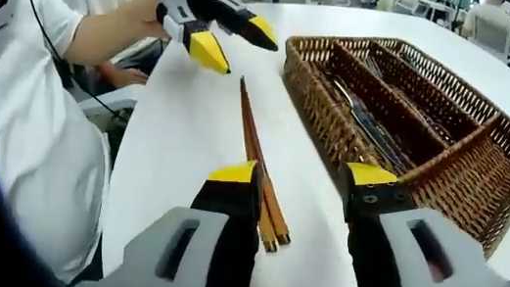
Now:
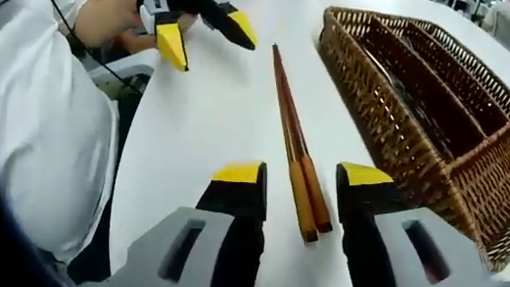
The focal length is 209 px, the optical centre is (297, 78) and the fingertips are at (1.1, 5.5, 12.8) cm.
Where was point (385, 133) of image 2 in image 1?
[340, 151]
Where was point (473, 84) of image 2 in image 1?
[438, 95]
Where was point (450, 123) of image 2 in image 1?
[411, 137]
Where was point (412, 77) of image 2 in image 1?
[373, 97]
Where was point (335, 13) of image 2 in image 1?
[296, 42]
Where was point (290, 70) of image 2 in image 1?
[254, 100]
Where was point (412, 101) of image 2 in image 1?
[373, 119]
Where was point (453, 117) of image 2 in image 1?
[413, 130]
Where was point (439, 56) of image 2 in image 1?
[404, 71]
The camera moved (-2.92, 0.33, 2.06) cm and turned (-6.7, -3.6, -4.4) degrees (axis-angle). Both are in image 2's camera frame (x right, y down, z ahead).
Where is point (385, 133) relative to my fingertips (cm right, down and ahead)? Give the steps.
In image 1: (340, 151)
Lens distortion: too large to triangulate
Depth by eye ≈ 15.4 cm
Right of the camera ≈ 7.1 cm
Down from the camera ≈ 4.5 cm
From the fingertips = (right, down, depth) - fingertips = (7.1, 4.5, 15.4) - (1.1, 5.5, 12.8) = (6.0, -1.0, 2.6) cm
Between the fingers? no
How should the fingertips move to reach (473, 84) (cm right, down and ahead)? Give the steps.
In image 1: (438, 95)
Lens distortion: too large to triangulate
Depth by eye ≈ 20.1 cm
Right of the camera ≈ 23.1 cm
Down from the camera ≈ 0.9 cm
From the fingertips = (right, down, depth) - fingertips = (23.1, 0.9, 20.1) - (1.1, 5.5, 12.8) = (22.0, -4.6, 7.3) cm
Between the fingers? no
